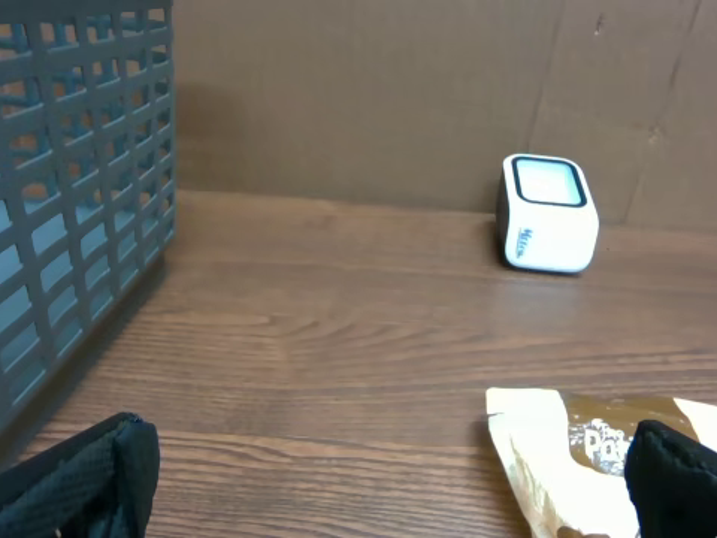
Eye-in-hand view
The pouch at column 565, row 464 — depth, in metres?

0.239 m.

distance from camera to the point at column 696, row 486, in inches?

2.8 in.

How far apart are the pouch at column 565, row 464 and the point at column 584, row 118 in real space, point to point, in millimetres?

450 mm.

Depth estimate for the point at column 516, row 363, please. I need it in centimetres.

36.8 cm.

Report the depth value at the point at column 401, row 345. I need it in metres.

0.381 m.

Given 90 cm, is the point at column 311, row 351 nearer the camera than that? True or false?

True.

